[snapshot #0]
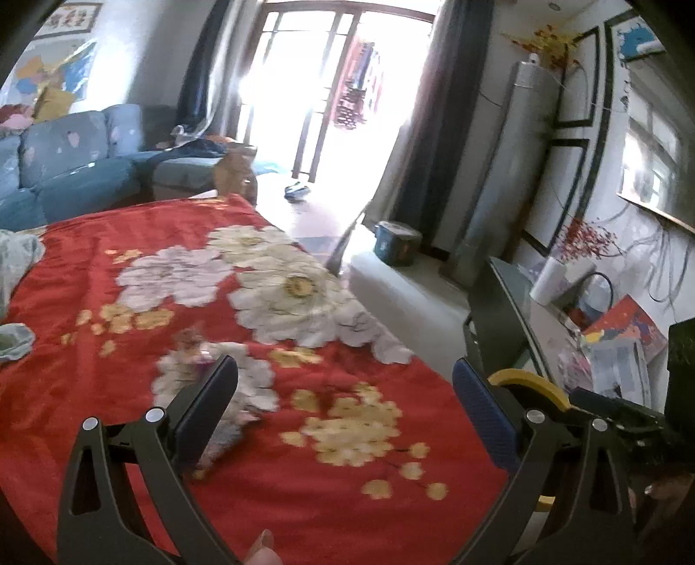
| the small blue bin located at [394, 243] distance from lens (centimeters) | 182.8 |
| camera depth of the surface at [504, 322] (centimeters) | 91.2 |
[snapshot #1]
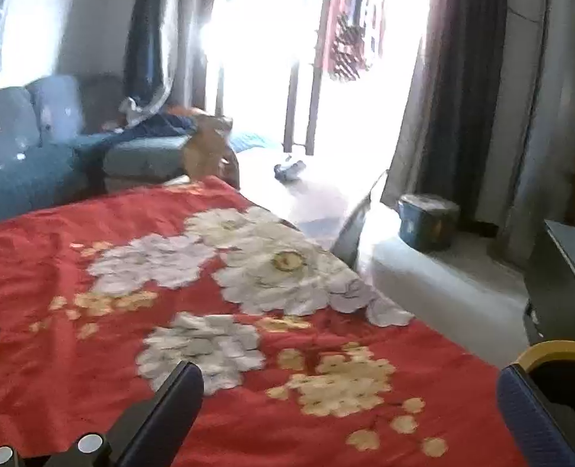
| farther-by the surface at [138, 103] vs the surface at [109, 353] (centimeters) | 223.1 |
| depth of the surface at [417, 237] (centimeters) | 187.5 |
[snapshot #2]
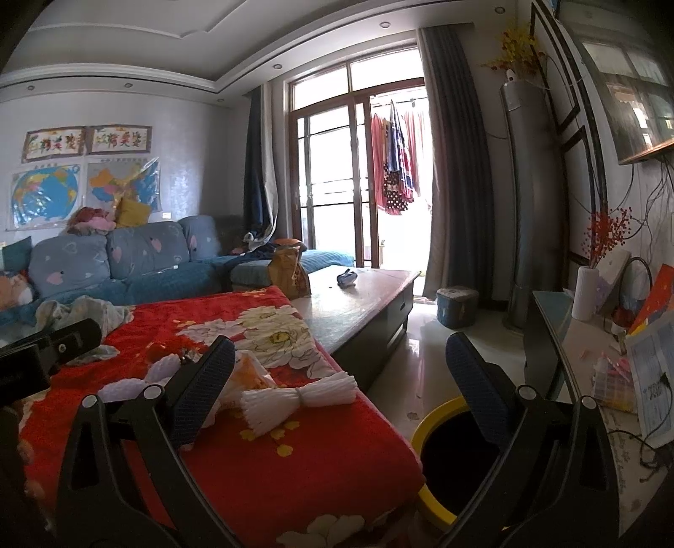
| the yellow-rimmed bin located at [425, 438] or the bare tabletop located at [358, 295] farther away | bare tabletop |
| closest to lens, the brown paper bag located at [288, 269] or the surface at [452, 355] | surface at [452, 355] |
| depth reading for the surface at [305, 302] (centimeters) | 119.9 |
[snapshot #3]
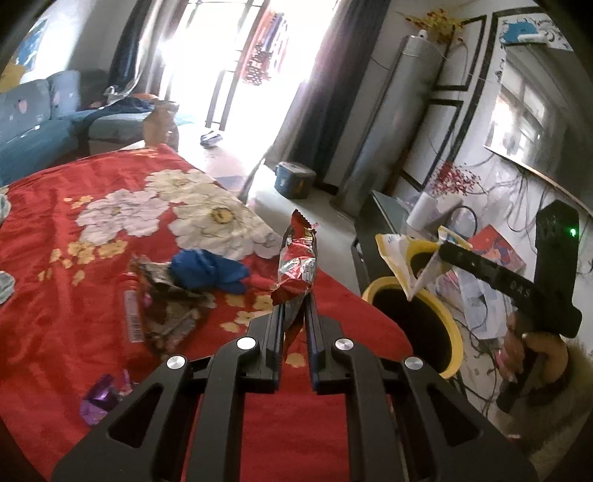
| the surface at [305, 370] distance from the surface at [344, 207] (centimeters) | 192.1 |
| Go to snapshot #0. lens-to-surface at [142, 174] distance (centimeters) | 146.7 |
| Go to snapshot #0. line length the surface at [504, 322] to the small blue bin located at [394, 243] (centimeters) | 105.6 |
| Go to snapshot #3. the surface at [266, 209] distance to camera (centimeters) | 167.9 |
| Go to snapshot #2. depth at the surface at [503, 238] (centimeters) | 176.1 |
